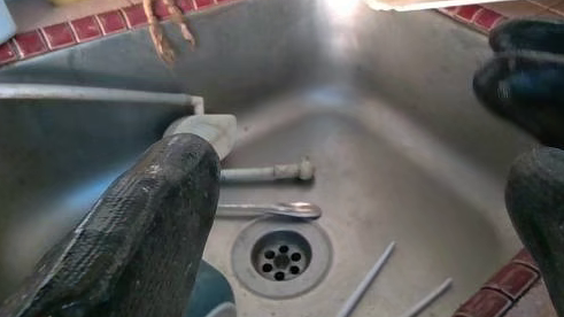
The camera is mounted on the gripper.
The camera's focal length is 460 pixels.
- Across, is the drain @ (280, 257) bigger than 2.4 inches? (yes/no)
- yes
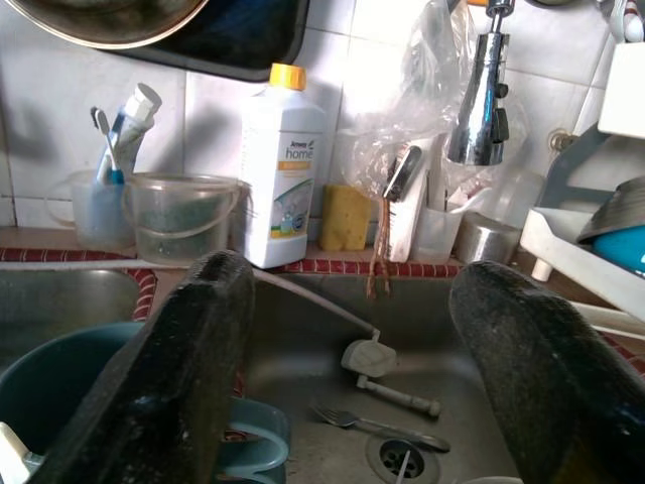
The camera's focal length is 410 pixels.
- Across, is the white detergent bottle bigger than 1.4 inches? (yes/no)
- yes
